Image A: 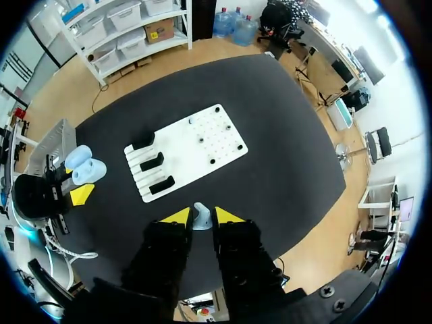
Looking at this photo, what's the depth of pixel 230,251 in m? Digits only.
0.064
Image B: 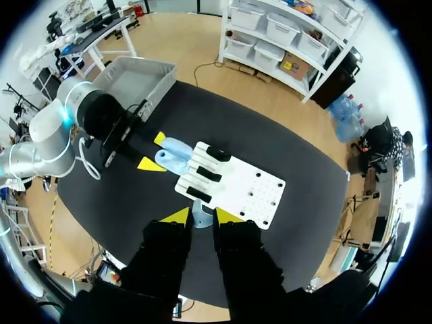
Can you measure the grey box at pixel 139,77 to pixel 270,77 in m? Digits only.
1.501
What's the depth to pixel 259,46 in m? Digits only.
1.083
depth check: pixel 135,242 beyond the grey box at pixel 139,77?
nope
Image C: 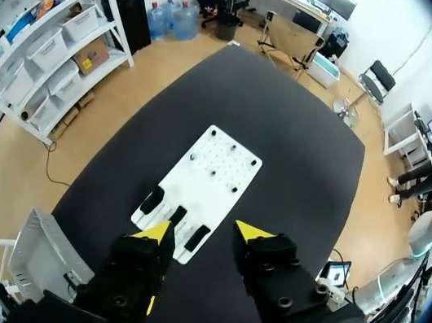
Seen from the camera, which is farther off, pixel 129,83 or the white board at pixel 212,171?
pixel 129,83
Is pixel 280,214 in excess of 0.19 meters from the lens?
yep
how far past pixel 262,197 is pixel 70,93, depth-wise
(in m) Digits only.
0.592
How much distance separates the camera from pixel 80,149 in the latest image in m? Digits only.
1.104
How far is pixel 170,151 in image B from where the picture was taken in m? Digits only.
0.189
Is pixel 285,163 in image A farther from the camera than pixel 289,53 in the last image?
nope
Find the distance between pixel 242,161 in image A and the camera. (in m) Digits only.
0.363
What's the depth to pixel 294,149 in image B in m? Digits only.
0.426
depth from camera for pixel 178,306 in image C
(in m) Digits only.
0.286
